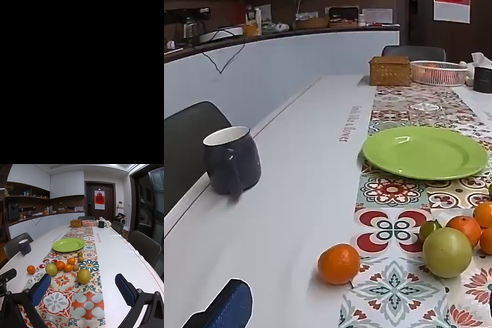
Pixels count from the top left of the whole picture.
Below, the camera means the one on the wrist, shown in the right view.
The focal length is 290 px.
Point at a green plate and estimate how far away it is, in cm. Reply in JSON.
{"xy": [425, 152], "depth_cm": 51.7}
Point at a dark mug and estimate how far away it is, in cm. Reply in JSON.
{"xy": [231, 159], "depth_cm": 36.8}
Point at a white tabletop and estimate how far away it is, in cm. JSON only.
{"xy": [290, 182], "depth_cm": 44.7}
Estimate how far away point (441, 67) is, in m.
1.19
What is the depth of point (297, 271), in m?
0.29
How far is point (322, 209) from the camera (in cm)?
38.3
